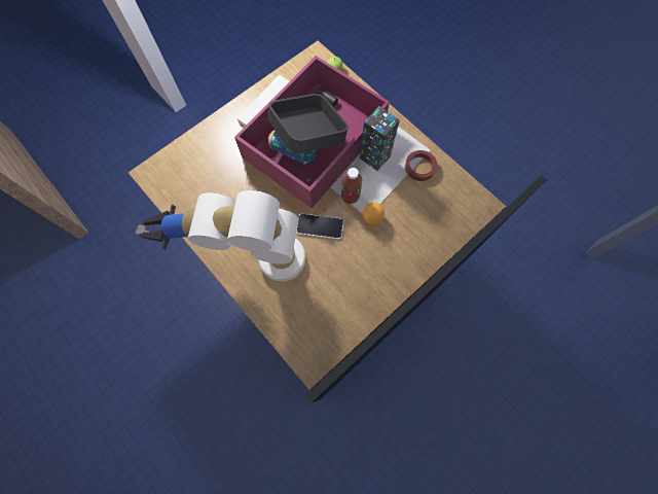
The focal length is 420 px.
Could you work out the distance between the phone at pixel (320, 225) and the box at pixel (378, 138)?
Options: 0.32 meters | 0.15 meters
0.32 meters
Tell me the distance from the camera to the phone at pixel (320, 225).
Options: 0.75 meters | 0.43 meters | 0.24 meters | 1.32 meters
1.32 meters
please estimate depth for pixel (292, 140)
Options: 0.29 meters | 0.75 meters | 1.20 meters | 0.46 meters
1.20 meters
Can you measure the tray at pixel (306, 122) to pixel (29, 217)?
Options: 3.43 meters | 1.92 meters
1.92 meters
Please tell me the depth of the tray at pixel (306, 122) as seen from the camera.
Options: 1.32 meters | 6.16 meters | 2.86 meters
1.32 meters
